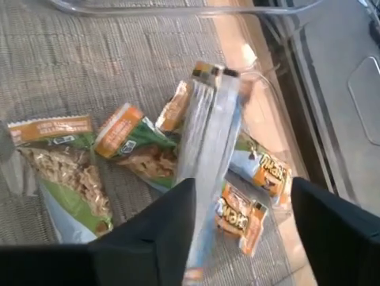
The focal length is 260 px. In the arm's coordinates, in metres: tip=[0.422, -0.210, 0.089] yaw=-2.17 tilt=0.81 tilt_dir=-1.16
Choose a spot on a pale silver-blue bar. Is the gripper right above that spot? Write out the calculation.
Pale silver-blue bar: at (211, 143)
Going straight down, the gripper lands at: (172, 202)
Gap right in the image ≈ 0.008 m
Gap up in the image ≈ 0.034 m
Image right, in the arm's axes = (cos(yaw), sin(yaw)) = (cos(-2.17), sin(-2.17)) = (-0.564, -0.826)
Image up, in the arm's axes = (-sin(yaw), cos(yaw)) = (0.826, -0.564)
Move = gap right * image right + gap up * image up = 0.008 * (-0.564, -0.826) + 0.034 * (0.826, -0.564) = (0.024, -0.026) m
Target = tip + move = (0.422, -0.210) + (0.024, -0.026) = (0.446, -0.236) m
Distance to move = sqrt(0.024^2 + (-0.026)^2) = 0.035 m
Lined up (within 0.02 m)? 0.035 >= 0.02, so no
